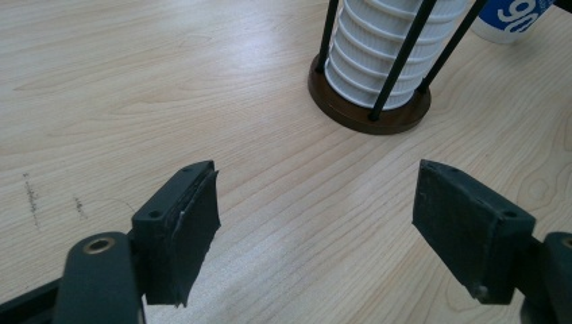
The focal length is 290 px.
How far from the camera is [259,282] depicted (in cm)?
16.0

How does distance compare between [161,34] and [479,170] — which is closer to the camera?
[479,170]

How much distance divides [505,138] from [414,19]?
0.497 feet

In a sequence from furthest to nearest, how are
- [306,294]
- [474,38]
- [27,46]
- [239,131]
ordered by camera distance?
[474,38], [27,46], [239,131], [306,294]

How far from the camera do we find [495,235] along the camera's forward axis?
66mm

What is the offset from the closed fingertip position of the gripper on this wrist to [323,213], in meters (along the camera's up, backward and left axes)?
(-0.026, -0.075, -0.014)

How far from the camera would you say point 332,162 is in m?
0.21

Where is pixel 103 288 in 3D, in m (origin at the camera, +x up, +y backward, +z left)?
(-0.022, -0.052, 0.033)

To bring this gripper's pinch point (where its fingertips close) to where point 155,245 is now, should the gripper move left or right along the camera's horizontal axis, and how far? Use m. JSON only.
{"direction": "left", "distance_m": 0.039}

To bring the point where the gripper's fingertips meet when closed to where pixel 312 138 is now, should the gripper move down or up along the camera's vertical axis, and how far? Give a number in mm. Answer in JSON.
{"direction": "up", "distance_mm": 26}

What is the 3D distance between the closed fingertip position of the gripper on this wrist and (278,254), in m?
0.07

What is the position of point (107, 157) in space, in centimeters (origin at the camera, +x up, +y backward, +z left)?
(0.3, -19.1, 11.8)

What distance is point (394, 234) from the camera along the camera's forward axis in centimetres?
18.6

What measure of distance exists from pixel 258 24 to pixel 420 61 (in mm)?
172

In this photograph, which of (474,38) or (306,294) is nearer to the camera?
(306,294)

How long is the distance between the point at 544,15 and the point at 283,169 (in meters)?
0.46

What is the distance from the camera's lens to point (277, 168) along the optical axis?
0.20 m

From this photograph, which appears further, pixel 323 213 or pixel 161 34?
pixel 161 34

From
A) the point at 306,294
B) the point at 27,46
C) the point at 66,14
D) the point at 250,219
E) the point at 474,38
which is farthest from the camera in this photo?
the point at 474,38

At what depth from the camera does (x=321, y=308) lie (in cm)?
15.6

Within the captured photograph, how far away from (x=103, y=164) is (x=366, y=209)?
0.571 ft

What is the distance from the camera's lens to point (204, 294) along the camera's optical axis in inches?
6.03

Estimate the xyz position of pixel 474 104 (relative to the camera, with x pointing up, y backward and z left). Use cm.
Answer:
(5.4, -27.2, -17.5)

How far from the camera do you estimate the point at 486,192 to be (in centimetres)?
7.5

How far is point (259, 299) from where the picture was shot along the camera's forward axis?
0.15m

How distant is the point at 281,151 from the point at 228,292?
0.10 metres

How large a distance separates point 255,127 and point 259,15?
157 mm
